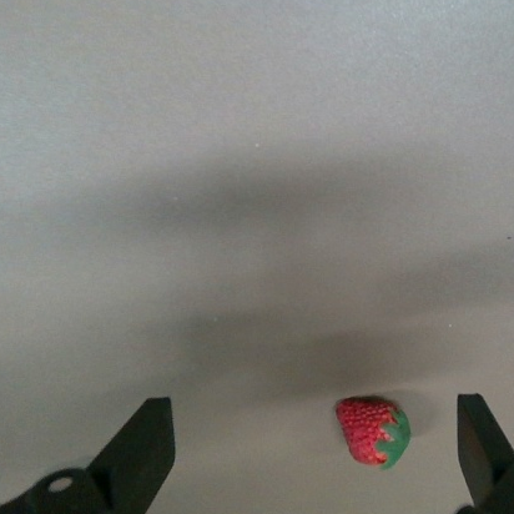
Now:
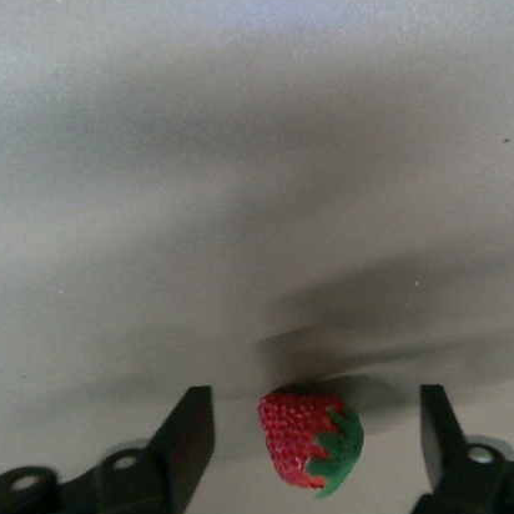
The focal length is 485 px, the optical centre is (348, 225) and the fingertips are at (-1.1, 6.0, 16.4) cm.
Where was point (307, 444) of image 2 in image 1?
[374, 432]
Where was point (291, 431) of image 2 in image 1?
[363, 422]
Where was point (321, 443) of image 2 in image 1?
[384, 431]
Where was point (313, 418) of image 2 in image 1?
[378, 414]
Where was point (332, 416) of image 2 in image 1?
[391, 413]
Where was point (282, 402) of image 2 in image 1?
[355, 404]
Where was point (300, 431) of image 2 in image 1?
[369, 422]
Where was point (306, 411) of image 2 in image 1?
[373, 410]
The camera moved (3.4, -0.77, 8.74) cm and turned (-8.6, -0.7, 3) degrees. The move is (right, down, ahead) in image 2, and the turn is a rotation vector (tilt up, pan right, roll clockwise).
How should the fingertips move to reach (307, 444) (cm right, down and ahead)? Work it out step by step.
Same point in image 1: (374, 432)
Lens distortion: small
Without the rotation = (374, 432) rotated by (8.6, 0.7, -3) degrees = (387, 349)
Parallax in y = 349 − 444 = -95 px
Pixels from centre = 349 − 225 = 124 px
Depth = (focal length × move down − pixels from centre × move ahead) ÷ parallax = (485 × (-0.77) − 124 × 8.74) ÷ (-95) = (-373.45 − 1083.76) ÷ (-95) = -1457.21 ÷ (-95) = 15.3 cm
Right of the camera = (x − centre x) × depth ÷ focal length = (307 − 348) × 15.3 ÷ 485 = -1.3 cm
Down from the camera = (y − centre y) × depth ÷ focal length = (444 − 225) × 15.3 ÷ 485 = 6.9 cm
Offset = (right, down, depth) − fingertips = (-1.3, 6.9, 15.3) − (-1.1, 6.0, 16.4) = (-0.2, 0.9, -1.1) cm
Would the fingertips close on that exact spot? yes
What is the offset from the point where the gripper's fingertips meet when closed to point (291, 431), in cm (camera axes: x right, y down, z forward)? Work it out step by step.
Same point in image 1: (363, 422)
Lens distortion: small
Without the rotation = (363, 422) rotated by (8.6, 0.7, -3) degrees = (376, 340)
Parallax in y = 340 − 431 = -91 px
Pixels from centre = 340 − 225 = 115 px
Depth = (focal length × move down − pixels from centre × move ahead) ÷ parallax = (485 × (-0.77) − 115 × 8.74) ÷ (-91) = (-373.45 − 1005.1) ÷ (-91) = -1378.55 ÷ (-91) = 15.1 cm
Right of the camera = (x − centre x) × depth ÷ focal length = (291 − 348) × 15.1 ÷ 485 = -1.8 cm
Down from the camera = (y − centre y) × depth ÷ focal length = (431 − 225) × 15.1 ÷ 485 = 6.4 cm
Offset = (right, down, depth) − fingertips = (-1.8, 6.4, 15.1) − (-1.1, 6.0, 16.4) = (-0.7, 0.4, -1.3) cm
Would the fingertips close on that exact spot? yes
